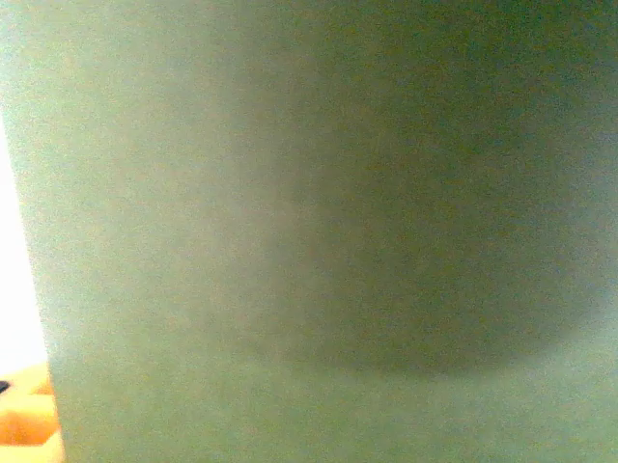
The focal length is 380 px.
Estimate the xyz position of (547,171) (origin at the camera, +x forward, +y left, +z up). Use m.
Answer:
(0.019, -0.012, 0.003)

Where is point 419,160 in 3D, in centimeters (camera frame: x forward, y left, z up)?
(1.9, -0.6, 0.3)

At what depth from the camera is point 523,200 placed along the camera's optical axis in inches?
0.75

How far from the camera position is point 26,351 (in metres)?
0.105

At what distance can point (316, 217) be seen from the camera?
0.066 ft

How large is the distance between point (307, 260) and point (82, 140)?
0.014m

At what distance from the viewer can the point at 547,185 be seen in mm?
19

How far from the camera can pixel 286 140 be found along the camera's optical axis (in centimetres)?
1.9

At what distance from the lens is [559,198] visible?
0.063 ft

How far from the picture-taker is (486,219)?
20mm

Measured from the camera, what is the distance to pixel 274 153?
2.0cm

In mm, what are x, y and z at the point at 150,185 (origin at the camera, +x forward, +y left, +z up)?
(20, 9, 2)

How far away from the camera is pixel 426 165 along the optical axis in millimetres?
19
